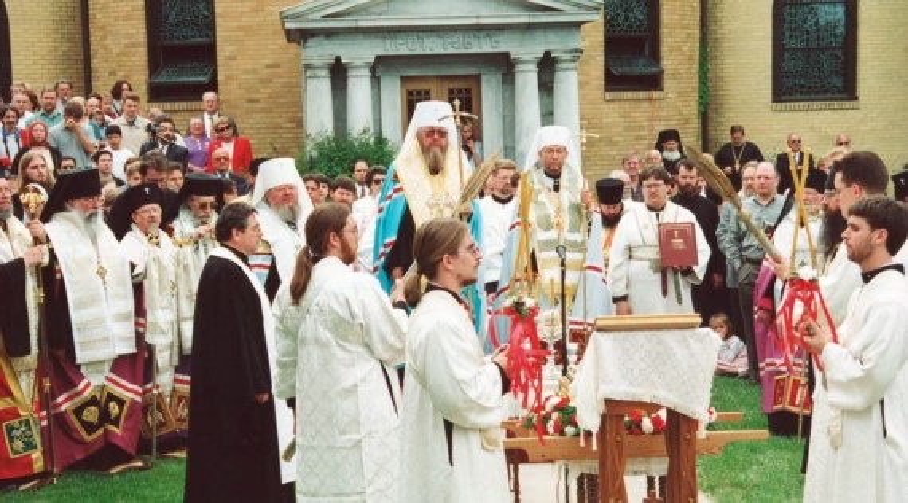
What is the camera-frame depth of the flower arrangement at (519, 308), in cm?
715.2
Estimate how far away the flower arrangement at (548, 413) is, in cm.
757.8
